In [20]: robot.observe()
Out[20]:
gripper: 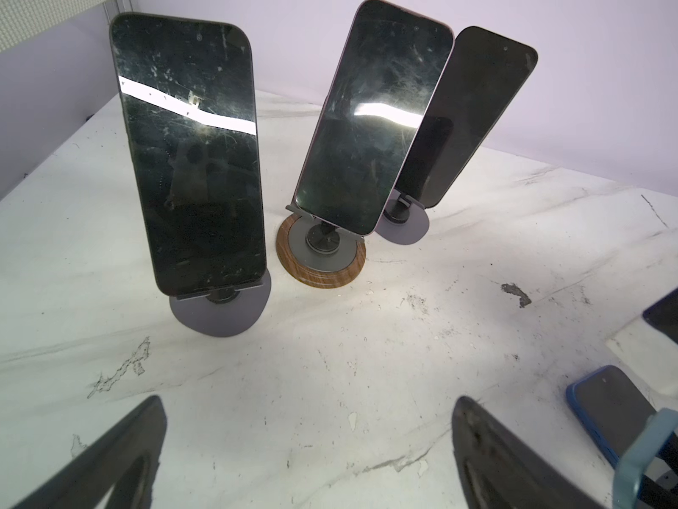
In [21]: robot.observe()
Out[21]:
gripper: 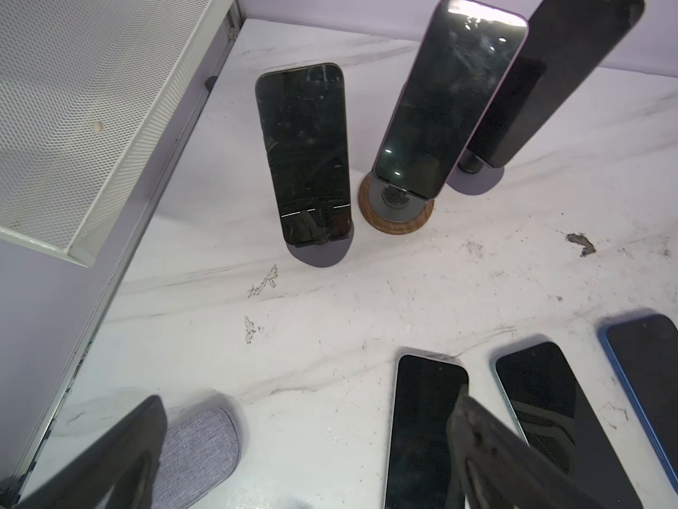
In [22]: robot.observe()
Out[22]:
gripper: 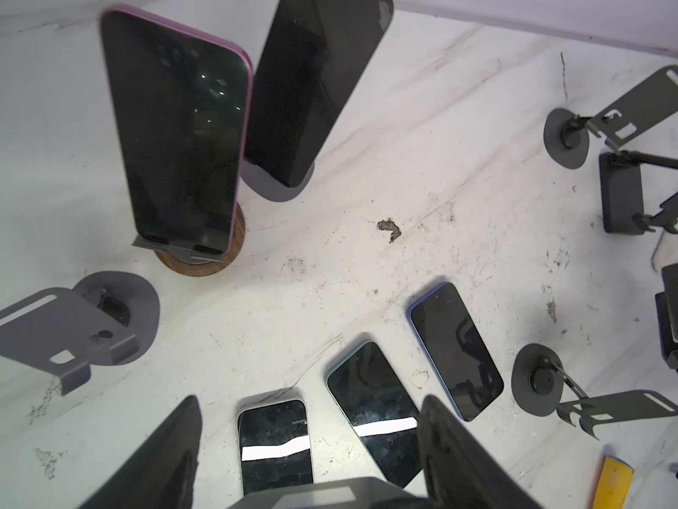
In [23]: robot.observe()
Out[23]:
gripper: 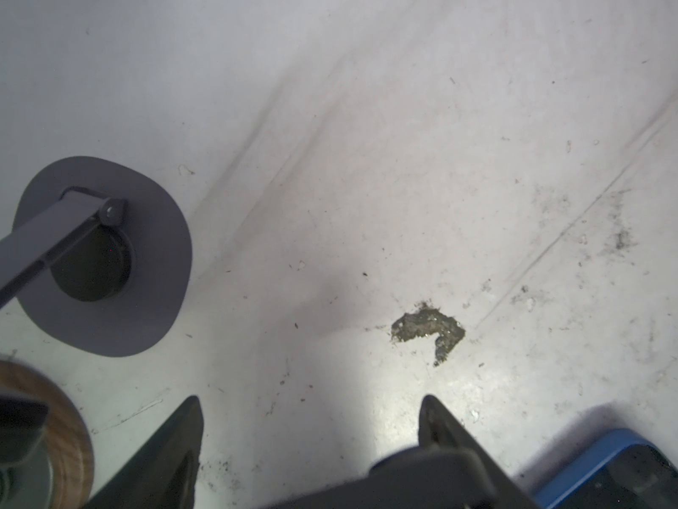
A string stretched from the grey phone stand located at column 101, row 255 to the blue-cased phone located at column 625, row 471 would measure 9.4 inches.
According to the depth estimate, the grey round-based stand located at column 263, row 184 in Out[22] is 12.2 inches from the camera.
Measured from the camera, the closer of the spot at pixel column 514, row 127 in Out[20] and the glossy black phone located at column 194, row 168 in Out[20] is the glossy black phone located at column 194, row 168 in Out[20].
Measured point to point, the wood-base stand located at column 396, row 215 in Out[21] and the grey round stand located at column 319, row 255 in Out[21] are 4.1 inches apart.
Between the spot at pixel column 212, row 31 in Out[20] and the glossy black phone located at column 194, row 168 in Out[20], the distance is 2.7 inches.
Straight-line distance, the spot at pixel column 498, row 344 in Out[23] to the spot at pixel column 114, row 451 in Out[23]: 7.4 inches.
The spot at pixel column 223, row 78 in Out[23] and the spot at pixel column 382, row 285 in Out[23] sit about 4.2 inches from each other.
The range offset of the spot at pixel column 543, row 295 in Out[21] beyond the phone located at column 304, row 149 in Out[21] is 3.8 inches.
